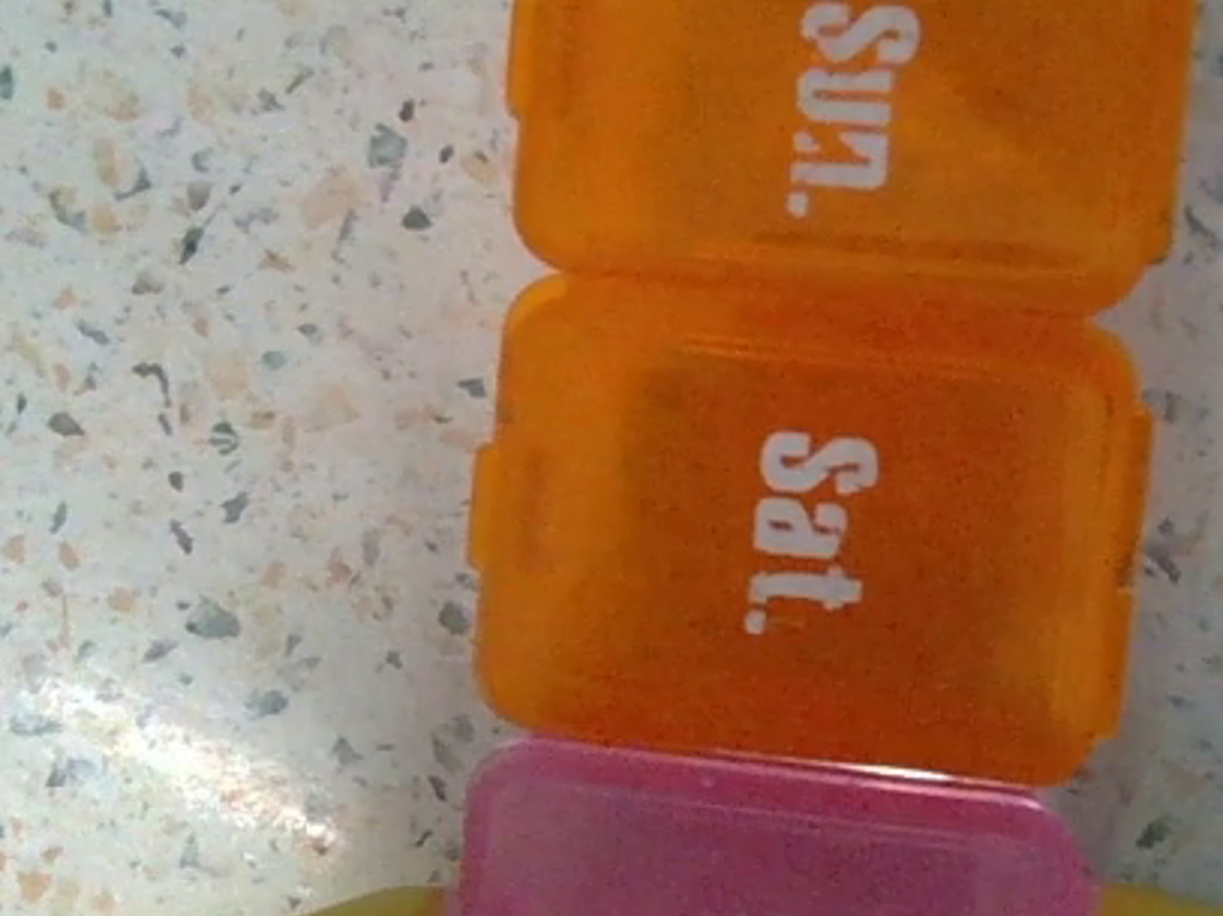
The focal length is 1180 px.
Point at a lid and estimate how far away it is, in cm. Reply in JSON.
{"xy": [872, 49], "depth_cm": 7.1}
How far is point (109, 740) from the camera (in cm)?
9.9
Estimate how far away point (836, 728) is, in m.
0.071
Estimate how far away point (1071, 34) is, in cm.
7.0
